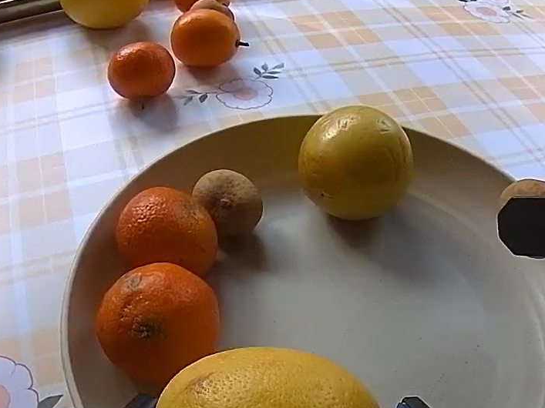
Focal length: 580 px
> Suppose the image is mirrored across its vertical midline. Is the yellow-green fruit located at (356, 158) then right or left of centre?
left
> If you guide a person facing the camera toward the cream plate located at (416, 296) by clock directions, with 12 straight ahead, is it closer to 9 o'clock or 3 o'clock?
9 o'clock
